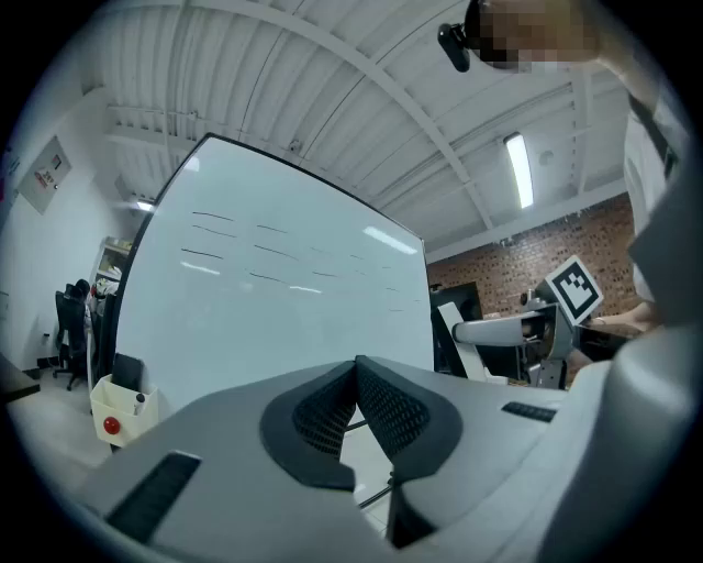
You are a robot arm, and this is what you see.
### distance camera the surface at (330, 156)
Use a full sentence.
The picture puts the surface at (330, 156) at a depth of 147 cm.

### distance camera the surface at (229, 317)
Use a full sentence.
The picture puts the surface at (229, 317) at a depth of 32 cm.

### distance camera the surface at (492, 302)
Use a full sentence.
The picture puts the surface at (492, 302) at a depth of 204 cm.

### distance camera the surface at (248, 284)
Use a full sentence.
The picture puts the surface at (248, 284) at a depth of 37 cm.

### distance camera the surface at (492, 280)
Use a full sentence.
The picture puts the surface at (492, 280) at a depth of 212 cm.

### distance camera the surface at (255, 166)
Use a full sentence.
The picture puts the surface at (255, 166) at a depth of 45 cm.

